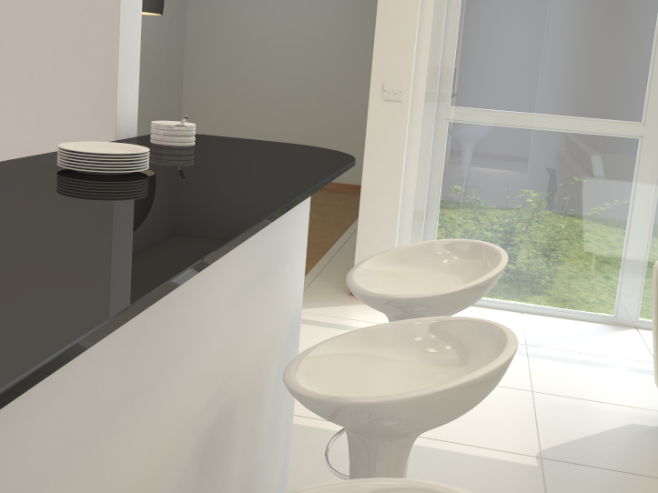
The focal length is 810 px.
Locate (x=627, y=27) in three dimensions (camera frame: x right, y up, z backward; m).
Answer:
(1.78, 1.31, -4.81)

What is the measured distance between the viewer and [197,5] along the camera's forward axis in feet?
30.7

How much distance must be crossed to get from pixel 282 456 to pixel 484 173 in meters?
3.12

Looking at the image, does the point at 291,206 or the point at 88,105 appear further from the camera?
the point at 88,105

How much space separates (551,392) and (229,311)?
2.70 meters

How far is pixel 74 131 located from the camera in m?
2.48

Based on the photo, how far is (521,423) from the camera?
3.63 metres

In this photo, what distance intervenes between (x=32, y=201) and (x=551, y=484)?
2374 millimetres

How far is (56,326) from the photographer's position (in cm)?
84

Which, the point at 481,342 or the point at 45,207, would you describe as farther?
the point at 481,342

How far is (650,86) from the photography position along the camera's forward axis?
4.85 meters

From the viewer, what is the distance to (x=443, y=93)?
5080 mm

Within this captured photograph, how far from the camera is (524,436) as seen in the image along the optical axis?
11.5ft

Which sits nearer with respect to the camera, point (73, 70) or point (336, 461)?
point (73, 70)

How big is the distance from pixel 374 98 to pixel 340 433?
9.67ft

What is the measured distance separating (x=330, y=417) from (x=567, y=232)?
3.98m

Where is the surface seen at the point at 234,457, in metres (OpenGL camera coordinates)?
(-0.22, -0.49, -1.90)

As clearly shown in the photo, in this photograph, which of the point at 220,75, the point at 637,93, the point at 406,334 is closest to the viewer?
the point at 406,334

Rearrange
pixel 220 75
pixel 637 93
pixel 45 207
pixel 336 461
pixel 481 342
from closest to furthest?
1. pixel 45 207
2. pixel 481 342
3. pixel 336 461
4. pixel 637 93
5. pixel 220 75

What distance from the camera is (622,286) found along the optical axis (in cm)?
512

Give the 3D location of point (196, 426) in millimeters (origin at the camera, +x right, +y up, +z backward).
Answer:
(-258, -347, -1576)

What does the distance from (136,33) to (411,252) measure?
1110 millimetres

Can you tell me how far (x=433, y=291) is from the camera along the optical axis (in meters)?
2.28
